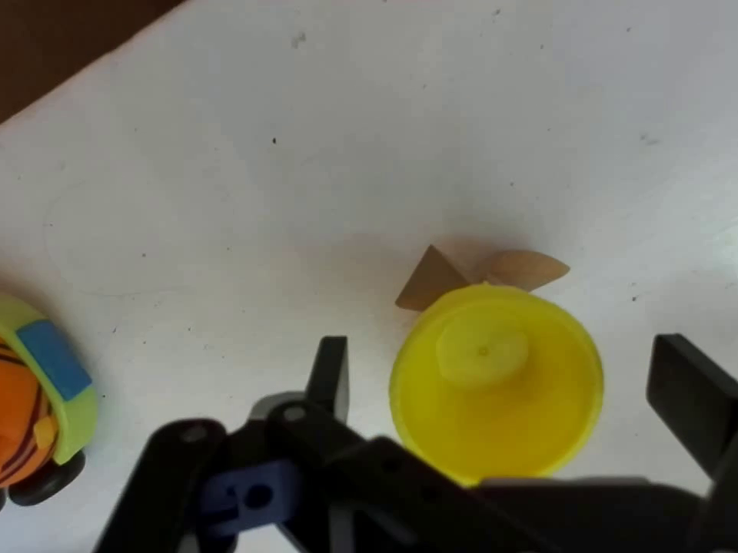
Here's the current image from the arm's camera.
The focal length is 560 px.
Q: What is the depth value of the surface at 363,289 (inches)? Return JSON.
A: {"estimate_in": 9}
Q: How far into the scene is the surface at 35,391, counting from the camera (inches)? Return JSON.
A: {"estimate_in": 8}
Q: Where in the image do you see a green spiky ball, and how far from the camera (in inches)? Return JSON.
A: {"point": null, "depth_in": null}
Q: Tell me how far into the scene the yellow bowl sits, measured from the camera. Report lengths in inches. Return JSON.
A: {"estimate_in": 7}
